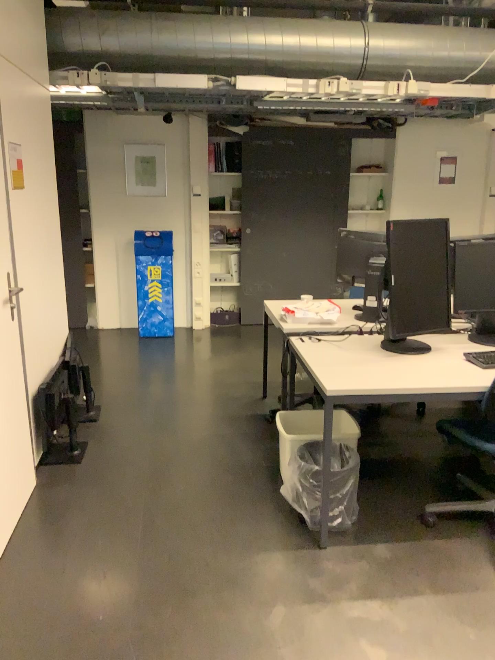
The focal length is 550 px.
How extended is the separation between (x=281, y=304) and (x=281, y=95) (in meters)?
1.57

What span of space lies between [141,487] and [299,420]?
2.92 feet

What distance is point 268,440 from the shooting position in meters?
3.41

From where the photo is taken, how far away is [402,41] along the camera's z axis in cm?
392

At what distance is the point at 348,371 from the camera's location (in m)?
2.46

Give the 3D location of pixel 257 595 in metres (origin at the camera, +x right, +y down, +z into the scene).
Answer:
(0.04, 1.04, 2.09)

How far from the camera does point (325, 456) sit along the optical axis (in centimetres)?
259

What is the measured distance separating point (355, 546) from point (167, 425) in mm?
1603

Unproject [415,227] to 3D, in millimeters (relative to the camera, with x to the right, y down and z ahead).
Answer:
(795, -452, 2586)

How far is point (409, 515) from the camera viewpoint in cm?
262

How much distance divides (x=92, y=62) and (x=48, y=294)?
1662 mm

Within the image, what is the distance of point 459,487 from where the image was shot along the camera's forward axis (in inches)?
107

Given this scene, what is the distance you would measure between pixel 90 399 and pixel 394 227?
2.15m

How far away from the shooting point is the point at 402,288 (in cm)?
260

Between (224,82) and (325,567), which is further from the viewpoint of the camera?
(224,82)

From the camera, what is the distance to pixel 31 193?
9.04 feet

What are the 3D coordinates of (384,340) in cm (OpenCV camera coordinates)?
(70, 9, 281)

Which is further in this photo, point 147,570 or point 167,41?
point 167,41

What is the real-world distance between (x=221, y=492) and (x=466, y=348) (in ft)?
4.70

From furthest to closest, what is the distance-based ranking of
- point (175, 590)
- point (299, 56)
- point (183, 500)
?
point (299, 56)
point (183, 500)
point (175, 590)

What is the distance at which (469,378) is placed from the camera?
7.82 feet

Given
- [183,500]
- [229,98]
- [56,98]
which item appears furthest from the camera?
[229,98]

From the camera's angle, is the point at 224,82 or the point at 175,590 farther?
the point at 224,82
